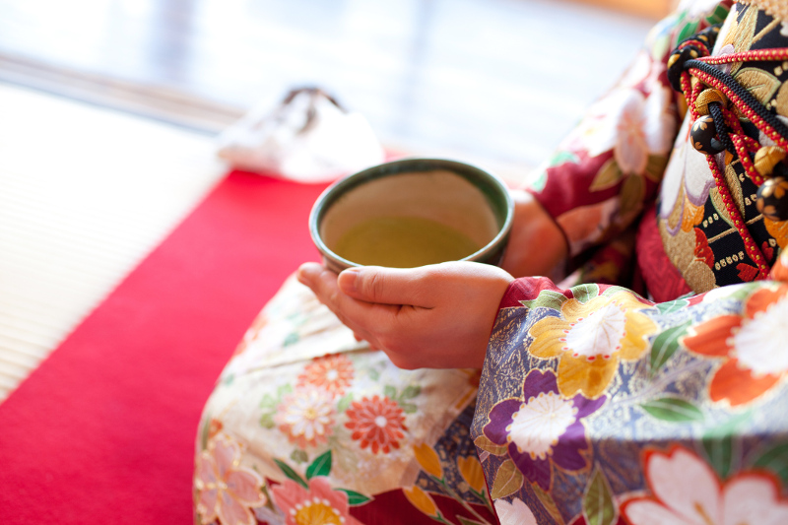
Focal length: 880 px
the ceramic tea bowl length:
4.8 in
